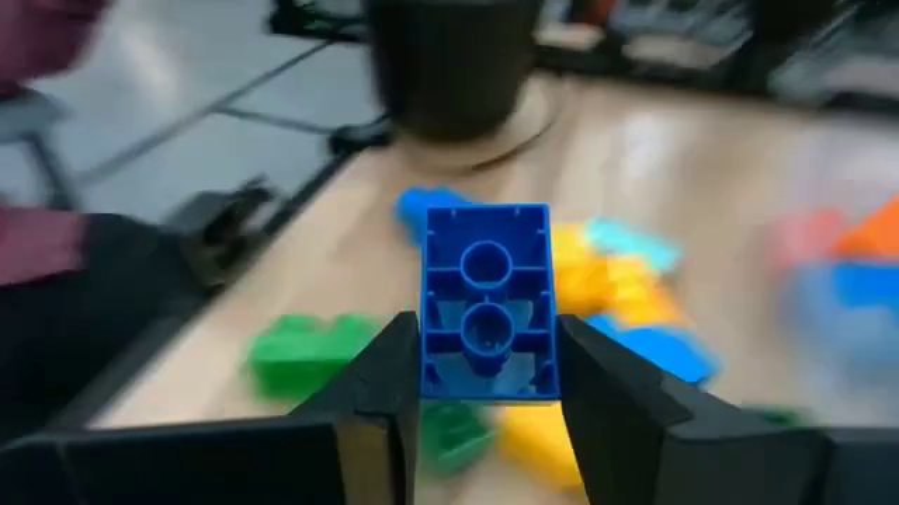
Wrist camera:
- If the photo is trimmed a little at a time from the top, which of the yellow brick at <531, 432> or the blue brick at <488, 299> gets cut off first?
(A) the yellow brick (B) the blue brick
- B
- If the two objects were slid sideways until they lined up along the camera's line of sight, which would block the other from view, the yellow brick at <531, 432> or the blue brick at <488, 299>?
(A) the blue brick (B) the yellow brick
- A
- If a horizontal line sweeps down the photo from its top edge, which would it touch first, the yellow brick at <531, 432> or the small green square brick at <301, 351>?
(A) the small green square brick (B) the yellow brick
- A
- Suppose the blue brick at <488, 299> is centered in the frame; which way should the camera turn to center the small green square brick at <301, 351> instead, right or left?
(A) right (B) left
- B
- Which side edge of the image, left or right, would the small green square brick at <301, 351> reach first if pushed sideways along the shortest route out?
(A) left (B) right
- A
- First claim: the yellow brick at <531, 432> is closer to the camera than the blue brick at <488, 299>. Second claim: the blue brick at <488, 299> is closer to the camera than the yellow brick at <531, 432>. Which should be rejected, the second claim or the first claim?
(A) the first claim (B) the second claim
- A
